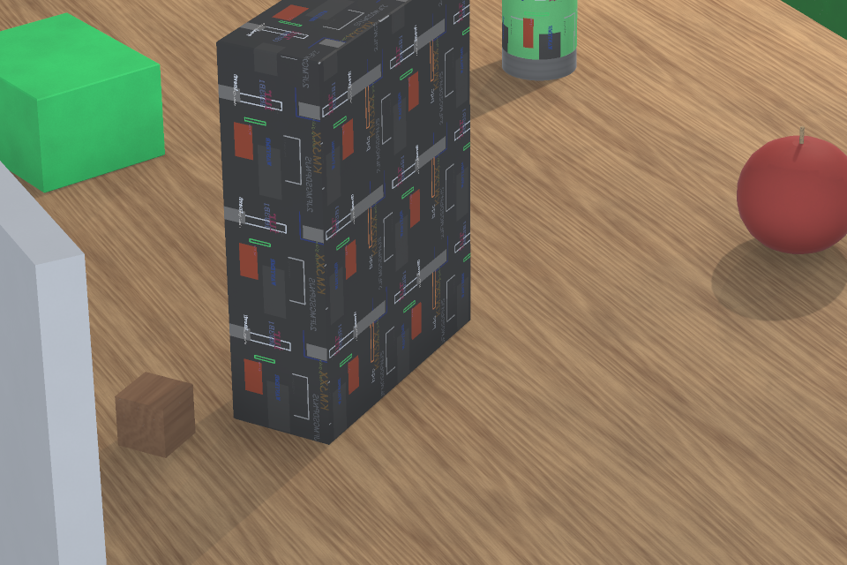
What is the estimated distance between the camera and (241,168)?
1.467 meters

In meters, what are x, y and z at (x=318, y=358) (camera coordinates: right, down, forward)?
(-0.053, 0.039, 1.494)

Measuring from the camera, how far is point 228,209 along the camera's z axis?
1483 millimetres

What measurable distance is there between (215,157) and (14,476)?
639mm

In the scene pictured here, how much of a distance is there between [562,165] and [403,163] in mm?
310

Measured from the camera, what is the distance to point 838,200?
1.668 m

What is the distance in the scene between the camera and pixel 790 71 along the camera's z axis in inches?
76.37

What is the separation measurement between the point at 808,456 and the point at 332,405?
245 mm

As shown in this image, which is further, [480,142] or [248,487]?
[480,142]

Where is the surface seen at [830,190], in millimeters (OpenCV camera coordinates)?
(231, -52, 1665)

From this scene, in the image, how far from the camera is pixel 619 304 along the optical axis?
1.651 m

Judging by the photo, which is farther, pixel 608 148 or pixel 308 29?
pixel 608 148

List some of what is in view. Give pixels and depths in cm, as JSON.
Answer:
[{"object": "block", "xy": [155, 414], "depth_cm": 149.6}]

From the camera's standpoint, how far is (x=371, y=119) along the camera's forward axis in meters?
1.477

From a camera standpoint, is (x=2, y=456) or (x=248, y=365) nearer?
(x=2, y=456)

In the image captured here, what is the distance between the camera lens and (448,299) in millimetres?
1603

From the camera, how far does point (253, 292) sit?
1.497 meters

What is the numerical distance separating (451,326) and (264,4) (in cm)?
50.8
